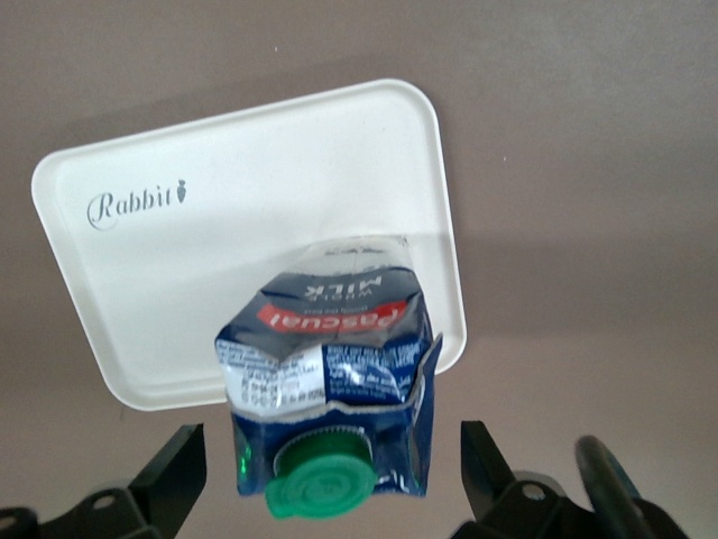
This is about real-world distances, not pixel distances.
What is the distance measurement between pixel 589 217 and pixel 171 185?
0.31m

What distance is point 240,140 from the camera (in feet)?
1.02

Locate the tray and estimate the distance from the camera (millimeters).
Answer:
[168, 281], 345 millimeters

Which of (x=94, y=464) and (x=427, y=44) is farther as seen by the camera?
(x=94, y=464)

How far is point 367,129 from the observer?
0.30 m

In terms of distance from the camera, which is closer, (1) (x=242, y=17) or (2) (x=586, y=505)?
(1) (x=242, y=17)

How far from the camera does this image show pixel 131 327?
362 millimetres

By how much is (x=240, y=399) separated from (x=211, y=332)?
239mm

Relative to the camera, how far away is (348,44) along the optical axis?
0.29 metres

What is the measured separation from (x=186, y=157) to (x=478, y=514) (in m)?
0.29

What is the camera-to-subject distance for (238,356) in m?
0.13

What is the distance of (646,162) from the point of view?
293mm

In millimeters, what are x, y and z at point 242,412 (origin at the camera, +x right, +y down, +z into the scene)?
(-36, 43, 133)

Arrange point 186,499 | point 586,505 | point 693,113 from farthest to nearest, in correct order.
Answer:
point 586,505, point 693,113, point 186,499

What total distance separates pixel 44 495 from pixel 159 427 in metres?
0.16

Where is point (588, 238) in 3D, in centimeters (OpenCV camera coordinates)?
(16.3, -2.4, 31.1)

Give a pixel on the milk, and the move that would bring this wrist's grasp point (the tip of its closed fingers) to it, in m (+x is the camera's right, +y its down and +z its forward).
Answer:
(327,365), offset (0.000, -0.031, -0.032)

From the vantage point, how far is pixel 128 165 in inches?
12.66

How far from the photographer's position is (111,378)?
0.37 metres
